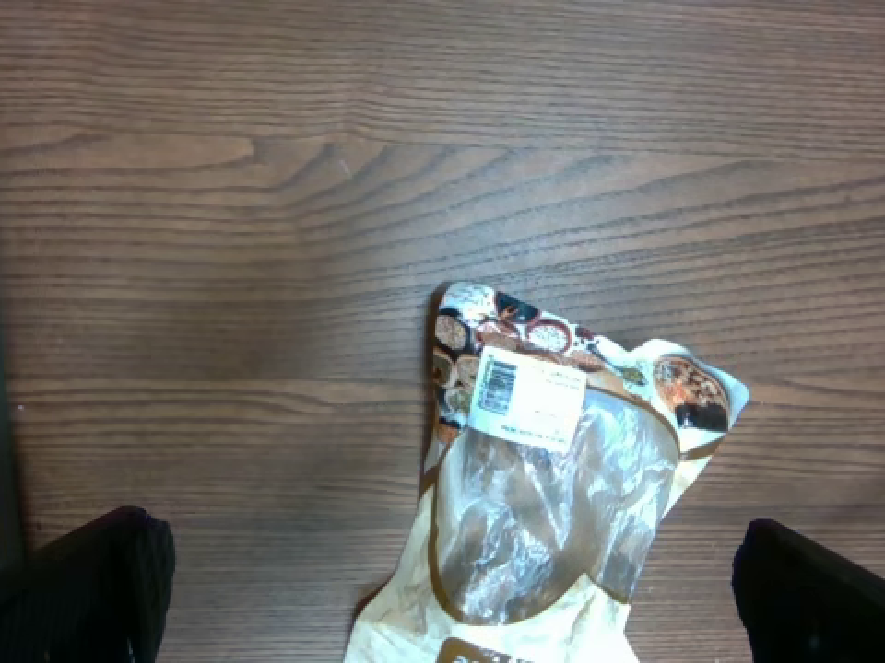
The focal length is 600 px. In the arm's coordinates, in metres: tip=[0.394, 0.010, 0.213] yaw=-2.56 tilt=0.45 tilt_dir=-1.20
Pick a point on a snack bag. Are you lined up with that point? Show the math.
Snack bag: at (583, 424)
Spot straight below the gripper: (405, 392)
Offset right in the image ~ 0.079 m
Offset up in the image ~ -0.009 m
Image right, in the arm's axes = (cos(yaw), sin(yaw)) = (cos(-2.56), sin(-2.56)) = (-0.836, -0.549)
Image up, in the arm's axes = (-sin(yaw), cos(yaw)) = (0.549, -0.836)
Move = offset right * image right + offset up * image up = 0.079 * (-0.836, -0.549) + (-0.009) * (0.549, -0.836) = (-0.071, -0.036) m
Target = tip + move = (0.394, 0.010) + (-0.071, -0.036) = (0.323, -0.026) m
Length of the move = sqrt((-0.071)**2 + (-0.036)**2) = 0.080 m
Lined up (within 0.02 m)? 0.080 >= 0.02, so no
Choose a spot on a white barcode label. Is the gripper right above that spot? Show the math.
White barcode label: at (530, 389)
Spot straight below the gripper: (405, 392)
Offset right in the image ~ 0.055 m
Offset up in the image ~ 0.007 m
Image right, in the arm's axes = (cos(yaw), sin(yaw)) = (cos(-2.56), sin(-2.56)) = (-0.836, -0.549)
Image up, in the arm's axes = (-sin(yaw), cos(yaw)) = (0.549, -0.836)
Move = offset right * image right + offset up * image up = 0.055 * (-0.836, -0.549) + 0.007 * (0.549, -0.836) = (-0.042, -0.036) m
Target = tip + move = (0.394, 0.010) + (-0.042, -0.036) = (0.352, -0.026) m
Length of the move = sqrt((-0.042)**2 + (-0.036)**2) = 0.055 m
Lined up (within 0.02 m)? 0.055 >= 0.02, so no
